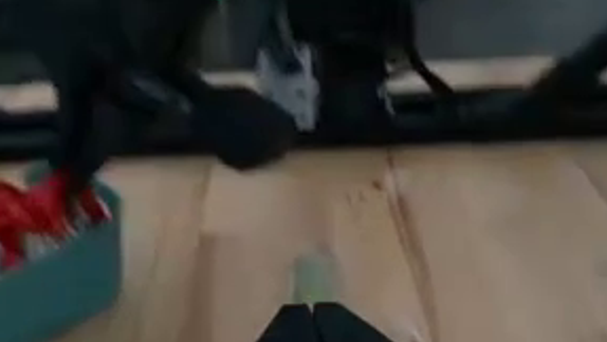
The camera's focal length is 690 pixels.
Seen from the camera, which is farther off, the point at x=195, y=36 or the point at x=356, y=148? point at x=356, y=148
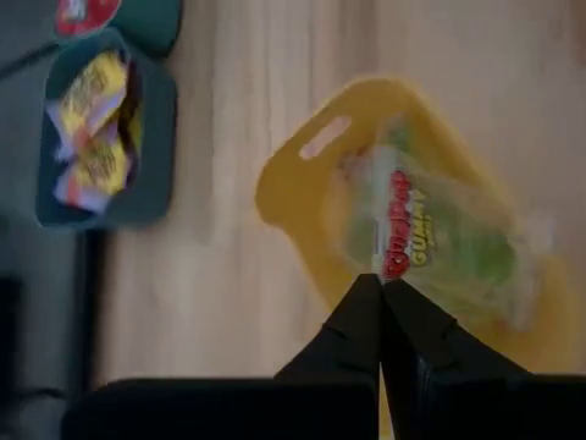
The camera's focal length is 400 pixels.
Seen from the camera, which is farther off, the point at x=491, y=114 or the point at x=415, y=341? point at x=491, y=114
